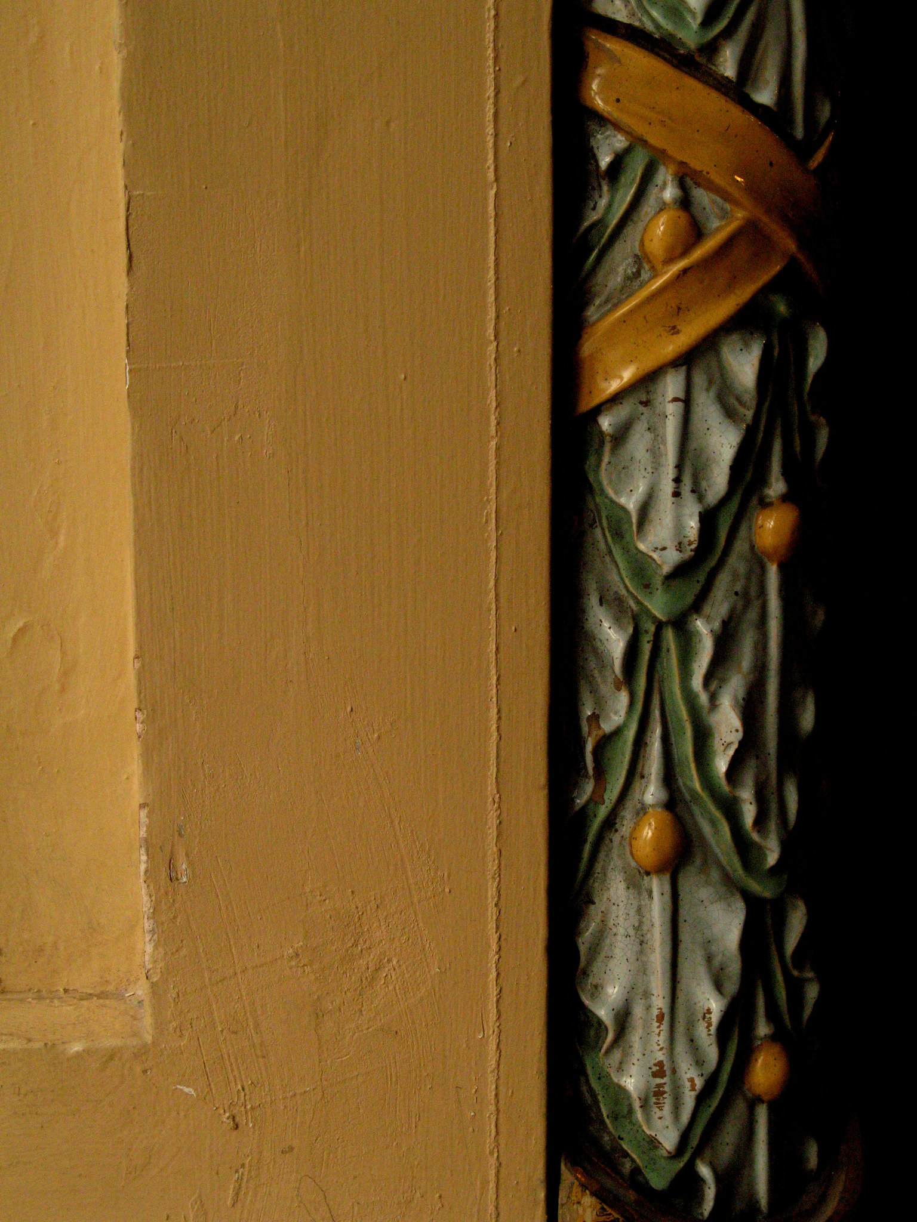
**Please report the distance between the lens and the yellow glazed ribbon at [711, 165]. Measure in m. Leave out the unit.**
0.378

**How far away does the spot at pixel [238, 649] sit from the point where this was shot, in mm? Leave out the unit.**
405

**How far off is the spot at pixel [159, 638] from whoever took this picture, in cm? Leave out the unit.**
40.5

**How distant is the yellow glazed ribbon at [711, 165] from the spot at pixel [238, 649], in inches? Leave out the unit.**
8.9

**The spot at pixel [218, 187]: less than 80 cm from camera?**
yes

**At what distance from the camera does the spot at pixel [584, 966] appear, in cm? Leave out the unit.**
40.8

